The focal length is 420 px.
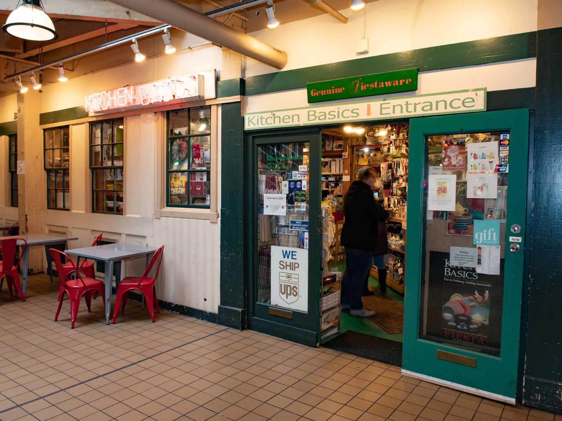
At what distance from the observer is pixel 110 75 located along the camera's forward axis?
6.72 m

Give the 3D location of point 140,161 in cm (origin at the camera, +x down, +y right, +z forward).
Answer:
(-72, -210, 633)

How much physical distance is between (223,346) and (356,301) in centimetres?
195

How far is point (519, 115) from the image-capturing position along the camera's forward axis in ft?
11.1

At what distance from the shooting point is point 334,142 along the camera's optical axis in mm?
8528

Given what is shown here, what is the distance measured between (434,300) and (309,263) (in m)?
1.37

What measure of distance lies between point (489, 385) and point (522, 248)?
1172 mm

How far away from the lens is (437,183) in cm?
380

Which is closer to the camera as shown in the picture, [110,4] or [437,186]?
[437,186]

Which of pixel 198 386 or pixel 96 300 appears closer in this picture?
pixel 198 386

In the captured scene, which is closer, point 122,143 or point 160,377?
point 160,377

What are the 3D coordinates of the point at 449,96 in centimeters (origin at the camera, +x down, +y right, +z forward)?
(-99, 147, 369)

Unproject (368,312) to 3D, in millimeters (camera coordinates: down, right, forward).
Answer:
(1372, 1175, 5688)

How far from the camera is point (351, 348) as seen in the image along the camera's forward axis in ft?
15.1

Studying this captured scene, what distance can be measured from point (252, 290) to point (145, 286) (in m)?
1.42

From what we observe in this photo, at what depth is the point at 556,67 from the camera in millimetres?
3289

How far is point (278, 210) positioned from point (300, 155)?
2.25ft

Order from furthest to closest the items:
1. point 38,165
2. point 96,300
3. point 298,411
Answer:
point 38,165, point 96,300, point 298,411

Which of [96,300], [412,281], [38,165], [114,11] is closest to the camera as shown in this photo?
[412,281]

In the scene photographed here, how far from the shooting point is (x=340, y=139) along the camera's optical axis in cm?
852

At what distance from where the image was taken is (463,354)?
363cm

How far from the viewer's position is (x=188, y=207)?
5820 mm

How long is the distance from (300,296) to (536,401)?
7.77 feet
